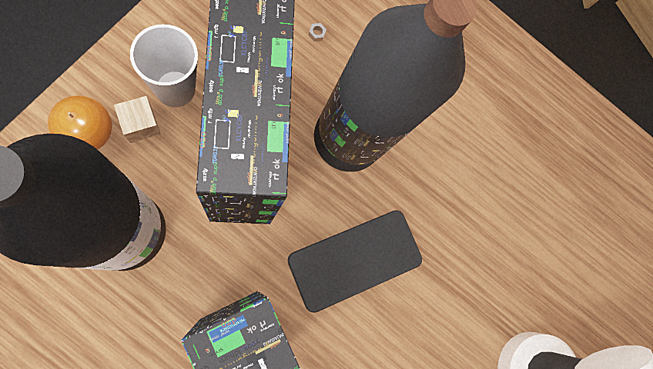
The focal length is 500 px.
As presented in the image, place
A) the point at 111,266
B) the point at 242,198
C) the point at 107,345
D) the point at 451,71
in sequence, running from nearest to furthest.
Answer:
the point at 451,71
the point at 242,198
the point at 111,266
the point at 107,345

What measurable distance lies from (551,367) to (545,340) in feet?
0.16

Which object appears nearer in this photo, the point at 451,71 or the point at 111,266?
the point at 451,71

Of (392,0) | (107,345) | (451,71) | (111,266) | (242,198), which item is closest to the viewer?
(451,71)

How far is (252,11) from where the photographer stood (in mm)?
409

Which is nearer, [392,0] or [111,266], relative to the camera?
[111,266]

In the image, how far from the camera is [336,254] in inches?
22.91

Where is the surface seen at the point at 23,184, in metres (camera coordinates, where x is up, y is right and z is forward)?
(0.000, -0.155, 0.257)

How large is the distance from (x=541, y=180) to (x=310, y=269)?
0.33 m

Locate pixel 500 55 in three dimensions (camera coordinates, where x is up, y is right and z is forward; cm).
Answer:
(17.5, 23.5, 67.9)

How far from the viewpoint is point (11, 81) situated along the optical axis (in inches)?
49.73

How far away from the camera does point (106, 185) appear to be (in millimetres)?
327

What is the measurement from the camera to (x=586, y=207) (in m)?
0.66

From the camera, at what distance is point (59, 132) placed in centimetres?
51.1

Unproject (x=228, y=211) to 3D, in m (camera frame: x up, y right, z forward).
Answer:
(-0.025, -0.093, 0.476)

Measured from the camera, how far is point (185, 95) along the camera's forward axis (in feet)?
1.83

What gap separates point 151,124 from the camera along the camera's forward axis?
1.789 feet

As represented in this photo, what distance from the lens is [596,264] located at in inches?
25.48

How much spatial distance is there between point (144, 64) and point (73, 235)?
0.28 meters

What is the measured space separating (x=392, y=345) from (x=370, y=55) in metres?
0.35

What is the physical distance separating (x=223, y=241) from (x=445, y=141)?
0.30 m

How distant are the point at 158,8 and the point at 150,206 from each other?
0.896 feet

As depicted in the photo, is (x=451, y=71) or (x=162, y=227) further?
(x=162, y=227)
